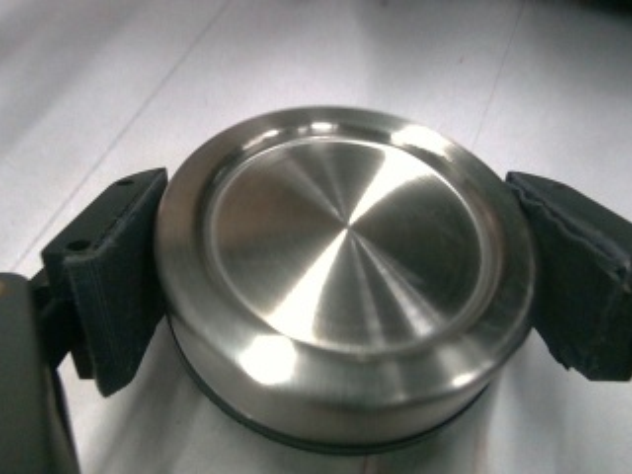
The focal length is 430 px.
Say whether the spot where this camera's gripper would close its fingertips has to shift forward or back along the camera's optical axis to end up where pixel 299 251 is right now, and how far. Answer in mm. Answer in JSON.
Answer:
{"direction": "back", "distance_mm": 24}

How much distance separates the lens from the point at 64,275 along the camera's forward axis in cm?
7.1

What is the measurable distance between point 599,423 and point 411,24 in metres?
0.161

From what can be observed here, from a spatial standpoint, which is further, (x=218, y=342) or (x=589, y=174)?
(x=589, y=174)

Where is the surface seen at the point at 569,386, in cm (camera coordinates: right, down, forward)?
(6.9, 4.0, 11.6)

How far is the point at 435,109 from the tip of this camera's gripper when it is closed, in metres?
0.082

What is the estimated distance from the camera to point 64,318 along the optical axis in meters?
0.073

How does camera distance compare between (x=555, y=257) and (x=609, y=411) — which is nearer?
(x=555, y=257)

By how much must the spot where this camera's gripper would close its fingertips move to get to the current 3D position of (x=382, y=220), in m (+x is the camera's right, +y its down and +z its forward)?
(0.011, 0.001, -0.019)

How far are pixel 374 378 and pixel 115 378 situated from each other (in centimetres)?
4.7

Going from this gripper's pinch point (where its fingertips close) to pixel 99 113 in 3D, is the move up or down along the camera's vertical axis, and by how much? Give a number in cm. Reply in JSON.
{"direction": "up", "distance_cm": 4.0}

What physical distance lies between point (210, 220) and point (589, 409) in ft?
0.360

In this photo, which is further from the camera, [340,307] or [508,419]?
[508,419]

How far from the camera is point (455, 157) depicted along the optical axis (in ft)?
0.326

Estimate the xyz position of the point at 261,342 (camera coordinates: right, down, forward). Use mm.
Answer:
(-9, 18, 71)

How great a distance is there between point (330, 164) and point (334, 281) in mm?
30

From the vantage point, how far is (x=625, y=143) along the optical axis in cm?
15.9

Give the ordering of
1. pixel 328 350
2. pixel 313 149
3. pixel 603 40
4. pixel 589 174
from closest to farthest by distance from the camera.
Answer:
1. pixel 328 350
2. pixel 313 149
3. pixel 589 174
4. pixel 603 40

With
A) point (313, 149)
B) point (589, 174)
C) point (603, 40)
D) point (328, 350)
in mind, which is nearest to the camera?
point (328, 350)

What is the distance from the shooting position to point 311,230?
87 millimetres

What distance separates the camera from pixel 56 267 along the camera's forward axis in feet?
0.234

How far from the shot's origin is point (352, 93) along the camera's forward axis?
16.4 centimetres

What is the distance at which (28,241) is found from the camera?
0.128 meters

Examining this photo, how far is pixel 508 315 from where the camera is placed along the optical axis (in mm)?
78

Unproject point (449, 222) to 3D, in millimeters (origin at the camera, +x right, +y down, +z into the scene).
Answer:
(28, -3, 90)

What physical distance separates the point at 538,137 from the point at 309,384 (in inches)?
5.39
